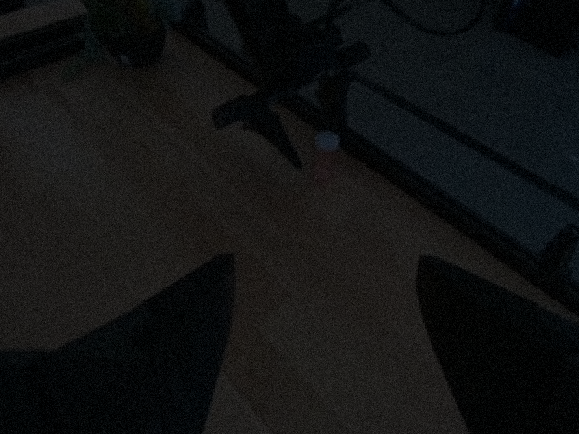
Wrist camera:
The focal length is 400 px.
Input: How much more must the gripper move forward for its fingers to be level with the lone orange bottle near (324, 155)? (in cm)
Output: Looks like 34.5 centimeters.
